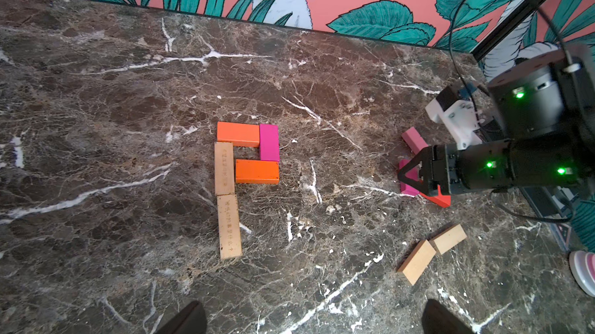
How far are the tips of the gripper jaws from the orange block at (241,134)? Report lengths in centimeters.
Around 28.4 cm.
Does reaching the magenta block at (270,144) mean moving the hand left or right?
Left.
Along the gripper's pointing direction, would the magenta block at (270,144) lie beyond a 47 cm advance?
Nope.
